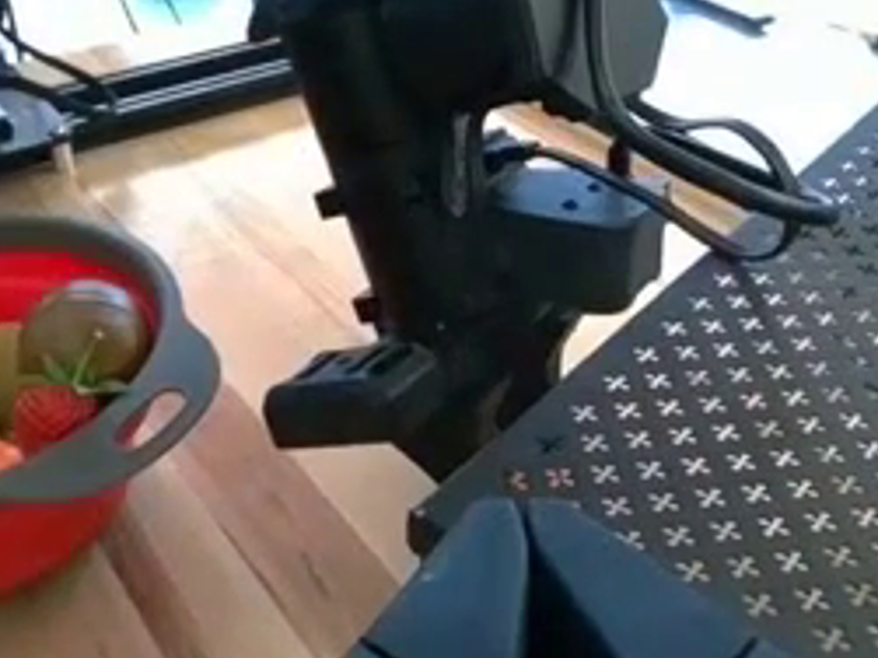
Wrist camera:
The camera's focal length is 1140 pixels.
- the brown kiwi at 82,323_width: 4.7cm.
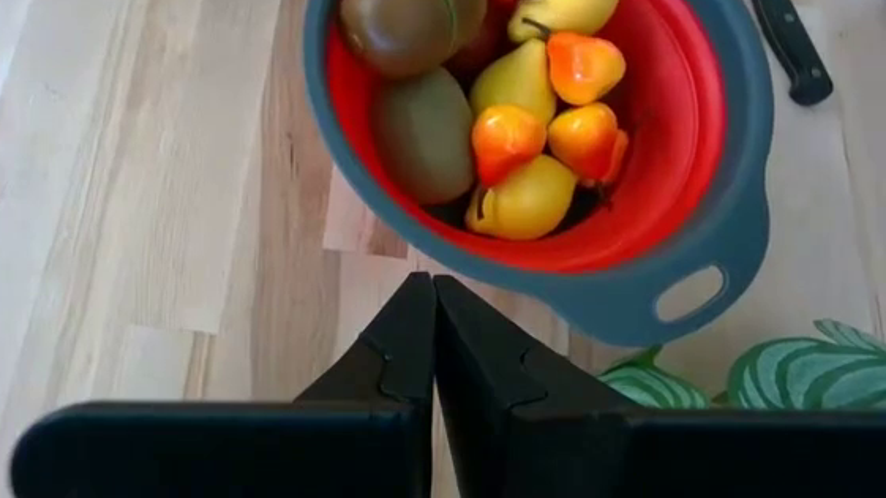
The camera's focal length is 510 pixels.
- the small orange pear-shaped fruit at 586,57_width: 3.2cm.
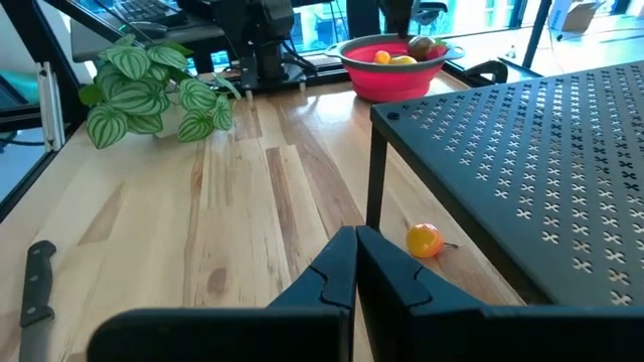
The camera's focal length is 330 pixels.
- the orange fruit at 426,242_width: 3.2cm.
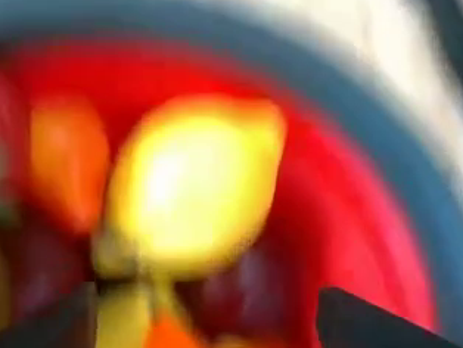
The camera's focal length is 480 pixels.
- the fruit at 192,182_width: 4.4cm.
